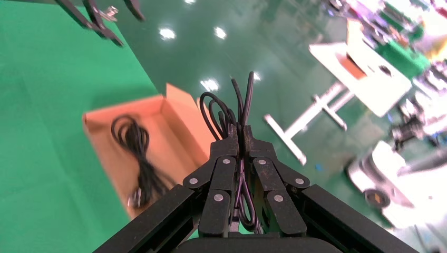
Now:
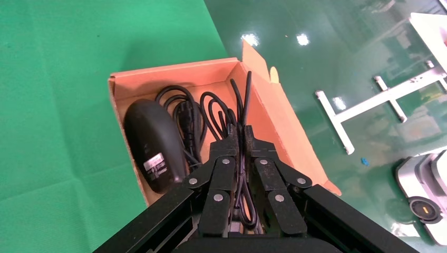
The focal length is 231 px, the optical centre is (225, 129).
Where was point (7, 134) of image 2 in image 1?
[20, 158]
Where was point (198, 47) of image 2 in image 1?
[142, 93]
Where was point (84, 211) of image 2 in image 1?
[73, 197]
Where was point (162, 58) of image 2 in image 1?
[117, 103]
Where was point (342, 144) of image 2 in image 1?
[296, 156]
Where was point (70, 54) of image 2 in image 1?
[54, 108]
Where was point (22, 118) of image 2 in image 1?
[28, 148]
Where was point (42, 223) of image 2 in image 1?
[47, 205]
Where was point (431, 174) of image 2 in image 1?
[371, 166]
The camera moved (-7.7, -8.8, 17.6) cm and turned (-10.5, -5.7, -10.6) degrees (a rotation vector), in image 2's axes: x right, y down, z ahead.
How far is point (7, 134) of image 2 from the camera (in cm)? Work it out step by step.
In image 1: (20, 158)
Lens distortion: small
With the camera's turn undone = (20, 158) rotated by (10.5, 5.7, 10.6) degrees = (58, 82)
Shift in y = 82 − 134 = -52 px
Pixels from centre = 82 − 129 = -47 px
Depth = (focal length × move down − pixels from centre × move ahead) ÷ shift = (231 × (-8.8) − (-47) × 17.6) ÷ (-52) = (-2032.8 − (-827.2)) ÷ (-52) = -1205.6 ÷ (-52) = 23.2 cm
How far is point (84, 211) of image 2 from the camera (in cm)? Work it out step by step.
In image 1: (73, 197)
Lens distortion: small
With the camera's turn undone = (73, 197) rotated by (10.5, 5.7, 10.6) degrees = (102, 126)
Shift in y = 126 − 211 = -85 px
Pixels from centre = 126 − 129 = -3 px
Depth = (focal length × move down − pixels from centre × move ahead) ÷ shift = (231 × (-8.8) − (-3) × 17.6) ÷ (-85) = (-2032.8 − (-52.8)) ÷ (-85) = -1980 ÷ (-85) = 23.3 cm
